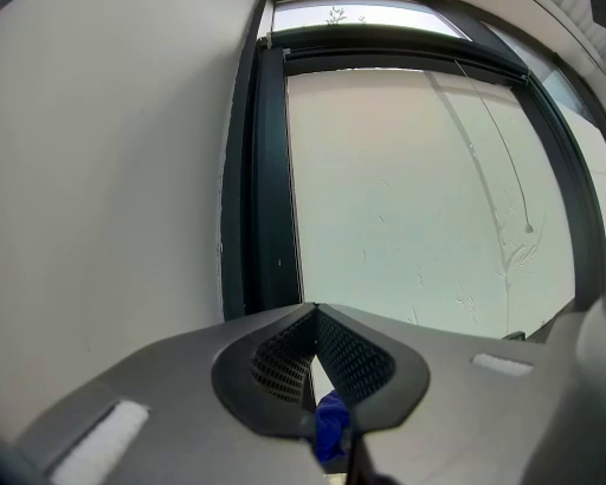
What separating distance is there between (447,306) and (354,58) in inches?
22.73

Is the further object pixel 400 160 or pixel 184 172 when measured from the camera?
pixel 400 160

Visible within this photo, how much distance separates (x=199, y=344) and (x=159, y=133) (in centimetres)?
18.5

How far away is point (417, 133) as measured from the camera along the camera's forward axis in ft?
0.962

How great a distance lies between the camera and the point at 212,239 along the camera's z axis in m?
0.217

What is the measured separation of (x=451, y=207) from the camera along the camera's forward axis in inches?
10.71

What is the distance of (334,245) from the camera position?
0.298 m

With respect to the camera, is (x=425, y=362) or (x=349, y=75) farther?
(x=349, y=75)

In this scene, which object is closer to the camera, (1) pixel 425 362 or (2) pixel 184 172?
(1) pixel 425 362

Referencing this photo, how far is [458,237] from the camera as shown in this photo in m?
0.266

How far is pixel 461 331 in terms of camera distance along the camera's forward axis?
248mm

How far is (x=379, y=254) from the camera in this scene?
0.286 m

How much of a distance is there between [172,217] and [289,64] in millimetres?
424

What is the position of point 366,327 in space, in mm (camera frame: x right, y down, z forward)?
(30, 41, 80)

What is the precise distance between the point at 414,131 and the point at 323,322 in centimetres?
40.7

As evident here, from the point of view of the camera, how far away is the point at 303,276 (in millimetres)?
300

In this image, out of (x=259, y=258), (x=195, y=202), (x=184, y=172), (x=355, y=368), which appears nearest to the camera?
(x=355, y=368)

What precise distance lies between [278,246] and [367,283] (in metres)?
0.164

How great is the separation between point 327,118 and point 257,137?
0.173m

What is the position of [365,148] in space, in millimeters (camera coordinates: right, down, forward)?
(122, -182, 306)

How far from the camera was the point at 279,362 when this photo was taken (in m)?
0.080

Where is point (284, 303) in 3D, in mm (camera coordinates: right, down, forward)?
(-22, 73, 211)

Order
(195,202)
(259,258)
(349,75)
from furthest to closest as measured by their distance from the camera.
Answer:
(349,75)
(259,258)
(195,202)
